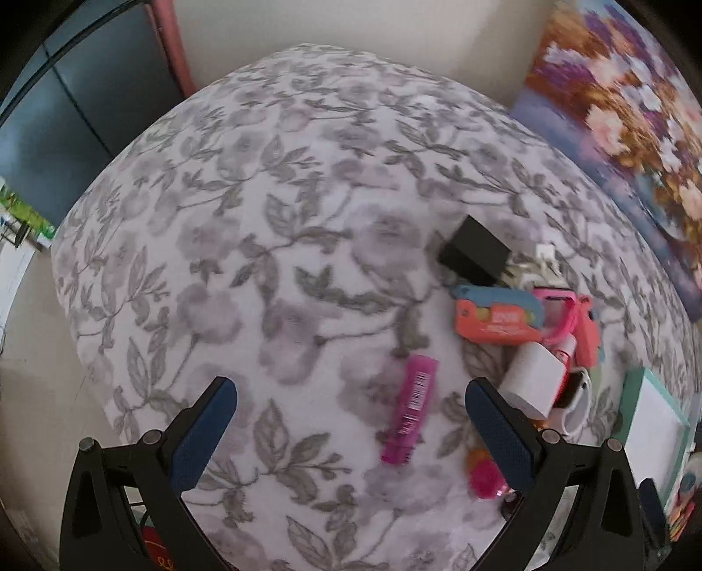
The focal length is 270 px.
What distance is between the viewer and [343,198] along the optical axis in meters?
0.239

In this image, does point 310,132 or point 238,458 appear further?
point 310,132

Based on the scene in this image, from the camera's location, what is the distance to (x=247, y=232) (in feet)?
0.751

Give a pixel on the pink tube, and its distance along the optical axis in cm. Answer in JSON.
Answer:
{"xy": [410, 409], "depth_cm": 17.2}

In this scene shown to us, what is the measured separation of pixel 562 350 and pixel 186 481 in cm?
26.4

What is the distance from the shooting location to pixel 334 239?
0.739 feet

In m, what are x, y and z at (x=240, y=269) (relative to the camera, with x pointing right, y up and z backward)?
(-0.093, 0.028, -0.217)

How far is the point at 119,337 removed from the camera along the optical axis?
0.642ft

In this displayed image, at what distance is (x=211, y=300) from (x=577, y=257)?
14.95 inches

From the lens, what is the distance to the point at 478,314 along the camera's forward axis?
0.180 meters

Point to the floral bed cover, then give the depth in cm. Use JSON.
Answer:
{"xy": [263, 264], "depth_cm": 21.8}

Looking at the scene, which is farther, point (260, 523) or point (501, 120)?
point (501, 120)

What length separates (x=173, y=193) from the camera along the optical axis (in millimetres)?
251

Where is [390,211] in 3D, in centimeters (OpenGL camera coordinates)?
(3.7, 8.2, -23.4)

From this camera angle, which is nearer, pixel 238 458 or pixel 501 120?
pixel 238 458

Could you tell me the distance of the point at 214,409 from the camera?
0.086 m

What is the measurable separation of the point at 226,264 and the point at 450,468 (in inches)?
9.83

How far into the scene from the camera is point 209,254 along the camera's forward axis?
22.2 centimetres

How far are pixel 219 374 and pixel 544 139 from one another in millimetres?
539
